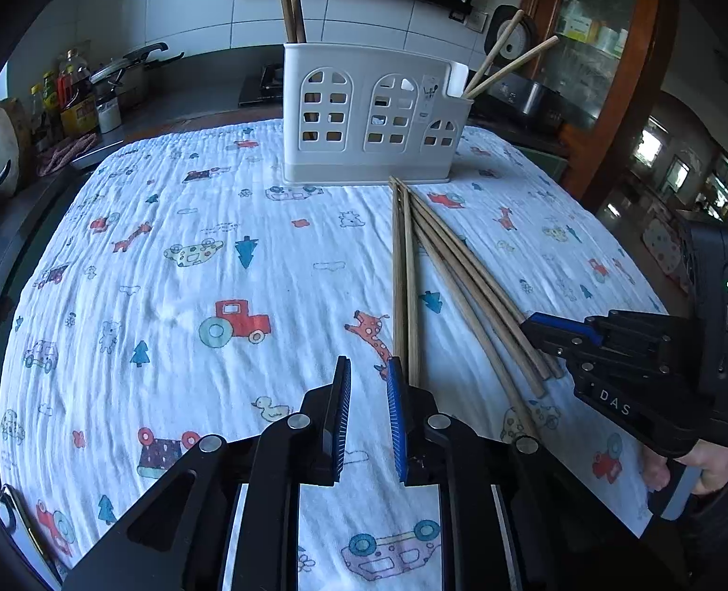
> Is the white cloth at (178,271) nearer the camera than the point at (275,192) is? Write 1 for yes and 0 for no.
1
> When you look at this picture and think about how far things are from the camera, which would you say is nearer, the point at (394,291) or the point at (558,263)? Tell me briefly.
The point at (394,291) sits closer.
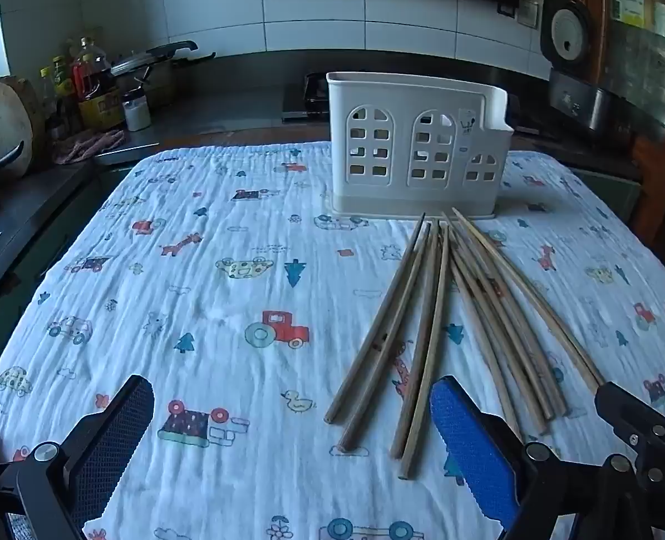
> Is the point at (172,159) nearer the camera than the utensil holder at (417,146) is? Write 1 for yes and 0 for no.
0
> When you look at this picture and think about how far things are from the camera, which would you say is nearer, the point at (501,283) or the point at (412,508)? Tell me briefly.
The point at (412,508) sits closer.
